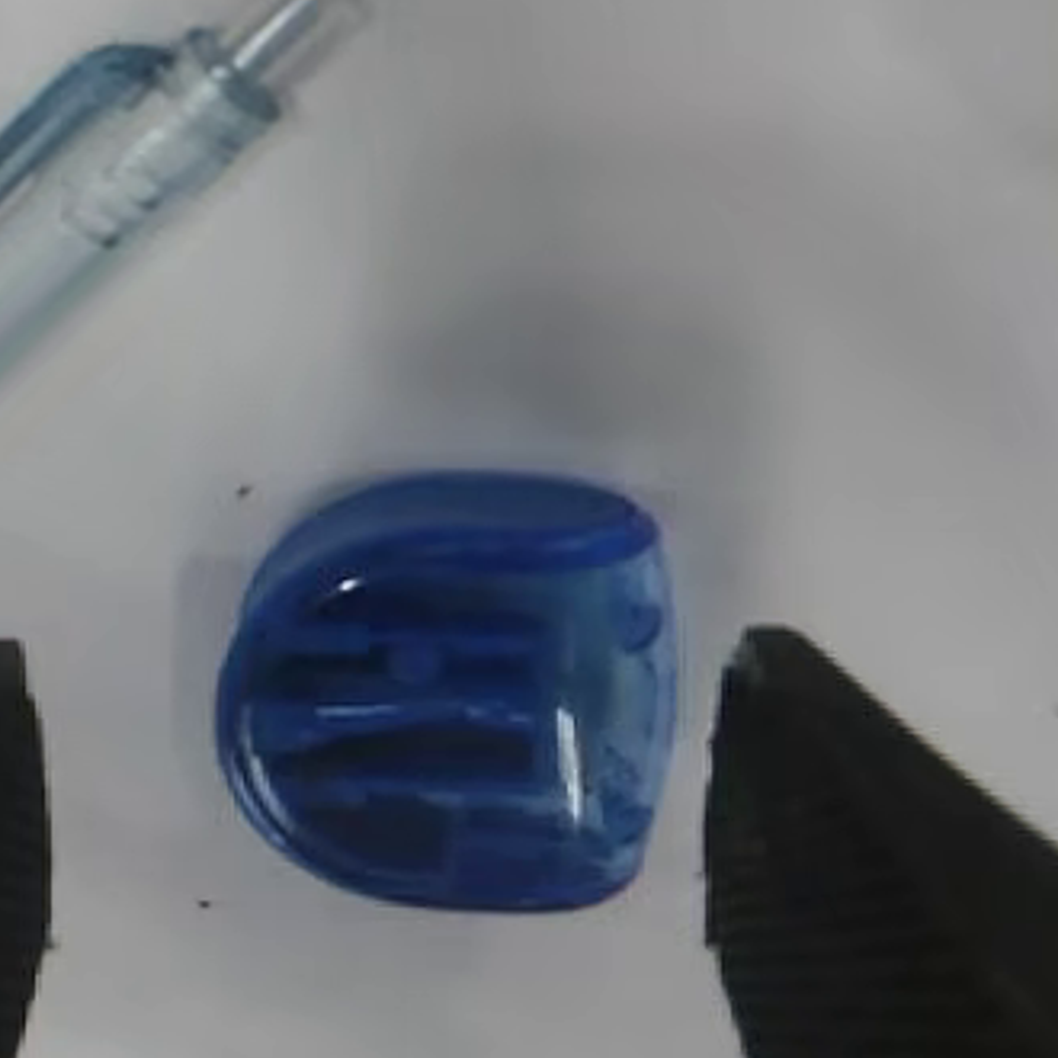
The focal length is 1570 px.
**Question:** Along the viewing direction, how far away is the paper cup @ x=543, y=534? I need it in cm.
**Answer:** not in this picture

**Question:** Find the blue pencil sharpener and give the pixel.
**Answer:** x=447, y=694

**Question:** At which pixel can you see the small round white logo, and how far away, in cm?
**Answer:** not found

